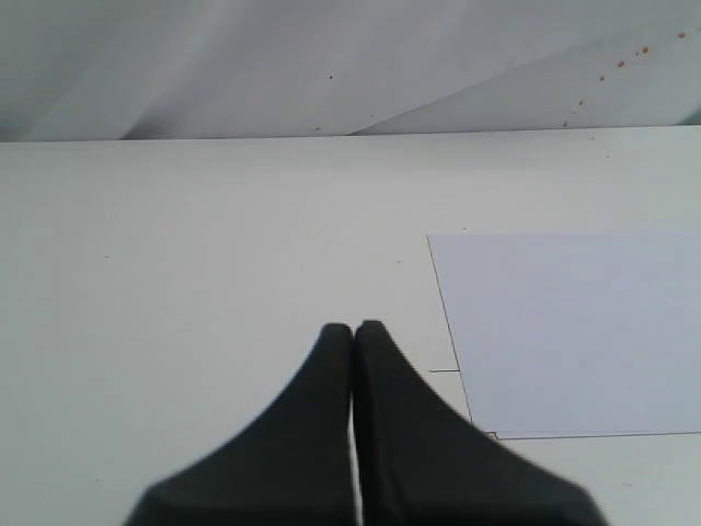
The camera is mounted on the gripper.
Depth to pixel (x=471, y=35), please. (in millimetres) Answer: 632mm
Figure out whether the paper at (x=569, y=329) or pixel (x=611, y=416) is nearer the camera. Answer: Pixel (x=611, y=416)
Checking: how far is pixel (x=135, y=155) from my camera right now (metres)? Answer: 0.656m
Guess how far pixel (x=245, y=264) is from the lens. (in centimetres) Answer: 46.5cm
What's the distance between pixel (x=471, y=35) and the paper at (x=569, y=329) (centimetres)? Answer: 38.7cm
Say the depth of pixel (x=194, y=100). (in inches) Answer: 26.6in
